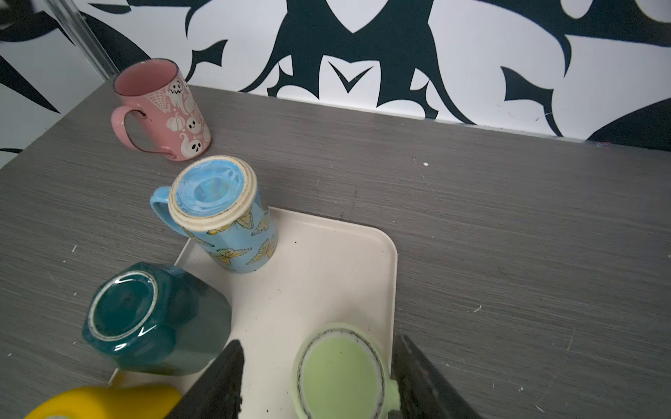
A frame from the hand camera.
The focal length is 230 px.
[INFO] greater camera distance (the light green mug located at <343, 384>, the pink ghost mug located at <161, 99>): pink ghost mug
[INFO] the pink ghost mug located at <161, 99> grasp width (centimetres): 11.1
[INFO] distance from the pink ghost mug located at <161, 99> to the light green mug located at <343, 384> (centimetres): 37.4
